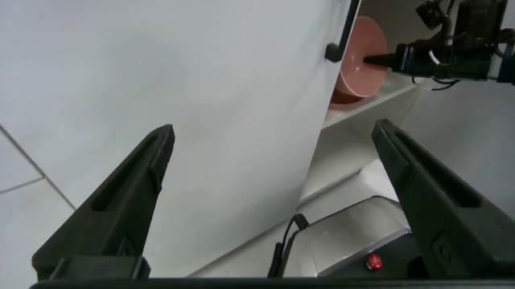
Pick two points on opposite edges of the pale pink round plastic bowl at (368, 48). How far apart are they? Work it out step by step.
Actual size ~ 14.9 cm
Endpoints: (356, 95), (376, 24)
Apparent size = sqrt((376 - 356)**2 + (95 - 24)**2) = 74 px
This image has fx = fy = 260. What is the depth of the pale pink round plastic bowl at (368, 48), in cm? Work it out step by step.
Depth = focal length * actual size / apparent size = 260 * 14.9 / 74 = 52.4 cm
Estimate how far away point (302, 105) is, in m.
0.373
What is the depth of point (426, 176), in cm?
9.3
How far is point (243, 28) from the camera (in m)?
0.241
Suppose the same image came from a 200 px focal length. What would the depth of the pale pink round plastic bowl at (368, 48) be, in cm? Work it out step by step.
Depth = focal length * actual size / apparent size = 200 * 14.9 / 74 = 40.3 cm
